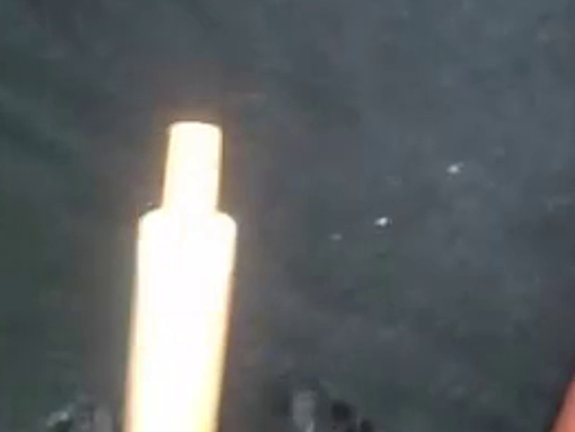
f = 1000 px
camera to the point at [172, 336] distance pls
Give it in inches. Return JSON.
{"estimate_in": 4.6}
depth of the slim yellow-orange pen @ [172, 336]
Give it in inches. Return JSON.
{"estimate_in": 4.6}
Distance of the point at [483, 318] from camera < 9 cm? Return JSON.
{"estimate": false}
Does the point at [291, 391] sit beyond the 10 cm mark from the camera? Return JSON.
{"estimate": true}
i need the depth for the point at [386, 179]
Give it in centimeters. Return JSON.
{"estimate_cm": 12.3}
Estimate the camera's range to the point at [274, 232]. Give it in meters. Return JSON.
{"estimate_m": 0.122}
